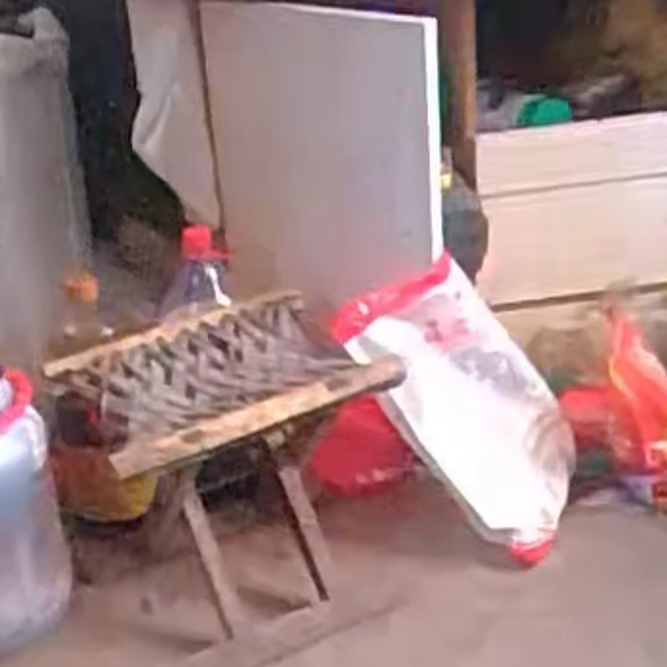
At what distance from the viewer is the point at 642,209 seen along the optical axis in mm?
1410

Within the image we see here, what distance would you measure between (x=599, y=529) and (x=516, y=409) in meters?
0.146

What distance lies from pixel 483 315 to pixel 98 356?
15.27 inches

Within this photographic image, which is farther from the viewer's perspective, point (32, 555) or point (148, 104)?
point (148, 104)

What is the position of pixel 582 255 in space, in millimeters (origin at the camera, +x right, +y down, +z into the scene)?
(293, -92, 1466)

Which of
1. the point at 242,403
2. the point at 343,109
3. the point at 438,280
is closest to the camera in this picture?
the point at 242,403

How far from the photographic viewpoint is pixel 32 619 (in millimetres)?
1135

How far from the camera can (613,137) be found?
135.8 cm

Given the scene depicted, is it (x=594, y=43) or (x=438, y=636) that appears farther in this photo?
(x=594, y=43)

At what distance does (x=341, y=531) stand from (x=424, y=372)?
0.226m

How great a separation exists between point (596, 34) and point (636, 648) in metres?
0.681

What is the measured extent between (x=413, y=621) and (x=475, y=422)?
0.204 meters

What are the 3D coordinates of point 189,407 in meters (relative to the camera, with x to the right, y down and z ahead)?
(-0.129, 0.066, 1.086)

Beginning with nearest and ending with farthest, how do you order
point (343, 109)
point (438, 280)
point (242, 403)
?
point (242, 403), point (438, 280), point (343, 109)

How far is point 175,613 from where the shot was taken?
119.2cm

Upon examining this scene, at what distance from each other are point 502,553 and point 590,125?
0.475 m

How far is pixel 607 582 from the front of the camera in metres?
1.147

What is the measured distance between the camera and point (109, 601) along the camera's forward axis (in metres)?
1.224

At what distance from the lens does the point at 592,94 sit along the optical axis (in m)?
1.363

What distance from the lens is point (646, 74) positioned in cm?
142.8

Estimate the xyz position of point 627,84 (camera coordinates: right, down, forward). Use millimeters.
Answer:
(341, -290, 1444)

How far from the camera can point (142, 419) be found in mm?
1083
